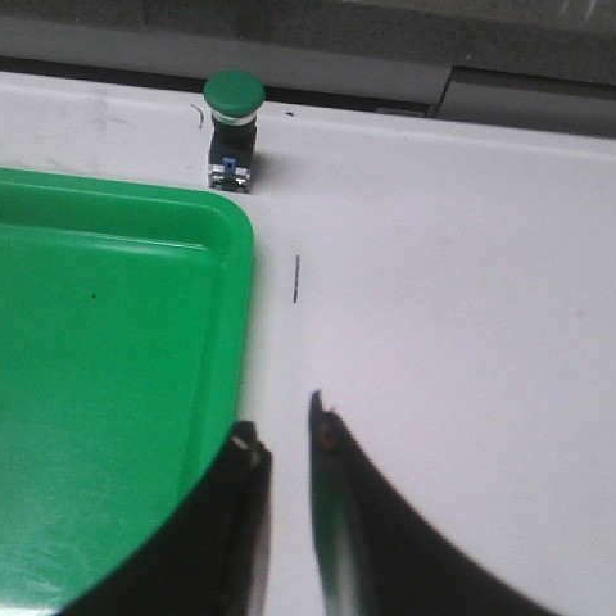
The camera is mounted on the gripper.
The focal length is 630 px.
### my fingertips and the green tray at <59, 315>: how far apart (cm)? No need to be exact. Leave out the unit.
29

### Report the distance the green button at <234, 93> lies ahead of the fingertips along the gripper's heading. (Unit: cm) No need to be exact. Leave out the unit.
31

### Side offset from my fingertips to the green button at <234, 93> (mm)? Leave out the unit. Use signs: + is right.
-32

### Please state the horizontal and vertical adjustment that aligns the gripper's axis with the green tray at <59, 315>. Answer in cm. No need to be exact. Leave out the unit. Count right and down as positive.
(-13, 7)

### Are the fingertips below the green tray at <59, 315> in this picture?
yes

